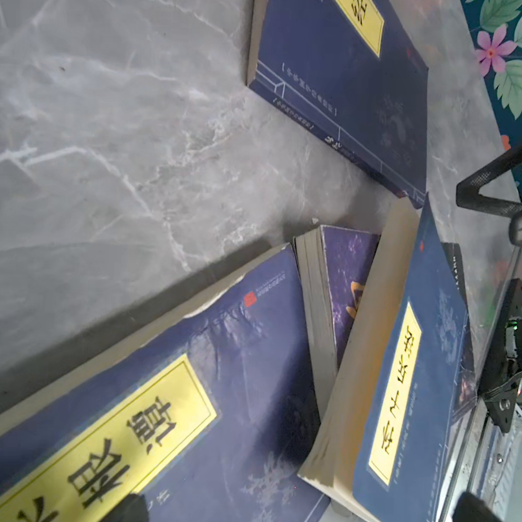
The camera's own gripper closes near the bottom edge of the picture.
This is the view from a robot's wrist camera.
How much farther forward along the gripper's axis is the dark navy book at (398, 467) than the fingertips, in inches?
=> 2.9 in.
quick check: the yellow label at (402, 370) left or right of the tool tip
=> Right.
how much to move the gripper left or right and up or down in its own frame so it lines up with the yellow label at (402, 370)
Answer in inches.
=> 2.3 in to the right, 1.2 in down.
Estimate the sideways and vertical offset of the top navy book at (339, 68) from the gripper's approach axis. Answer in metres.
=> 0.028 m to the right, 0.119 m up.
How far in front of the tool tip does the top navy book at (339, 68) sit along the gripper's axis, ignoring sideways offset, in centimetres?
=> 22.4 cm.
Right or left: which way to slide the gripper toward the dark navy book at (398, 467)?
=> Right.
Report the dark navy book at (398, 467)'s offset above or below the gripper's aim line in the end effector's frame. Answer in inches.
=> 2.7 in down.
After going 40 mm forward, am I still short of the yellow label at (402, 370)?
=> Yes.
